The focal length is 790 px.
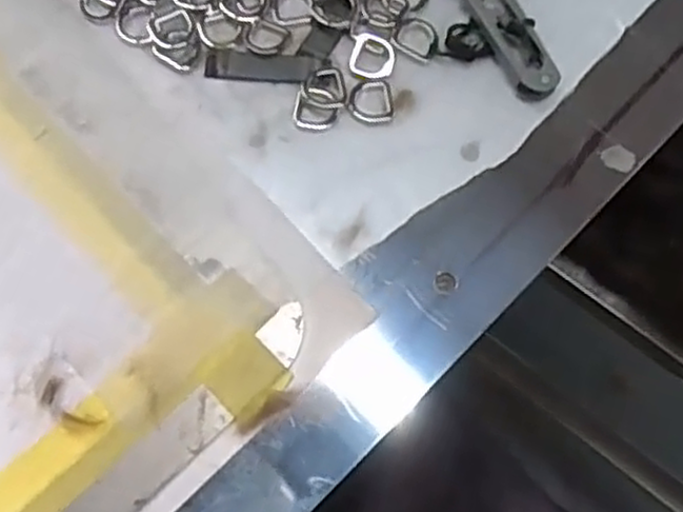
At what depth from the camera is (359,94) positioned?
310 millimetres

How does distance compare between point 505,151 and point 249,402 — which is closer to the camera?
point 249,402

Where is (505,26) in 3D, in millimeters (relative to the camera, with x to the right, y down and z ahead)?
(67, -94, 317)

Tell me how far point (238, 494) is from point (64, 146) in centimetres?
14.5

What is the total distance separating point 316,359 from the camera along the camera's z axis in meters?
0.280

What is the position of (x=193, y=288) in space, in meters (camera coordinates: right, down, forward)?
(-0.053, 0.011, 0.283)

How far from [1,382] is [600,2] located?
277 mm

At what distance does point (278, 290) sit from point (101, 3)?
0.478ft

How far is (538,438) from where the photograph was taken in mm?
1061

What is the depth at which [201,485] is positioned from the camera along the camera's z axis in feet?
0.875

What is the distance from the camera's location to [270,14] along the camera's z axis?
0.322 m

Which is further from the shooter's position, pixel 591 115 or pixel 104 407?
pixel 591 115

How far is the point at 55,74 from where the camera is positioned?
31.2 cm

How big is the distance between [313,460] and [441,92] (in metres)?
0.151

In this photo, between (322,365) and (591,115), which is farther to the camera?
(591,115)

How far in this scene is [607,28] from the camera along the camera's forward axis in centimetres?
32.2

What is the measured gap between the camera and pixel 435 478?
17.35 inches

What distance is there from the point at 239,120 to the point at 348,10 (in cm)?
6.7

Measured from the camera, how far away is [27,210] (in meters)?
0.294

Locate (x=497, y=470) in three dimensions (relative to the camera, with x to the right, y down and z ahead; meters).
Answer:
(0.091, 0.124, 0.465)

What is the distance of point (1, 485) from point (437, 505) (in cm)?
24.4
